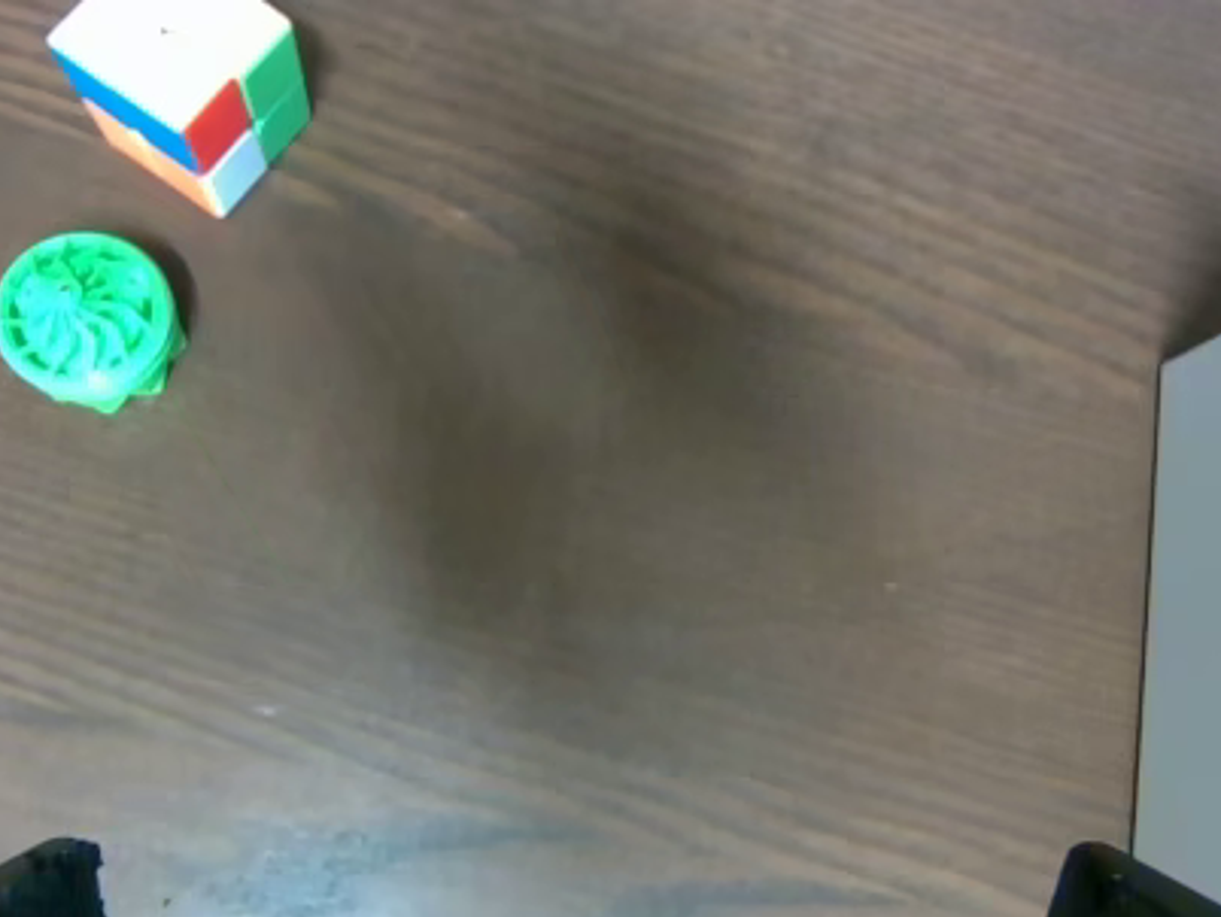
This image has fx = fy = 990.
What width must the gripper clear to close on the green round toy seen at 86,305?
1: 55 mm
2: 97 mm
1
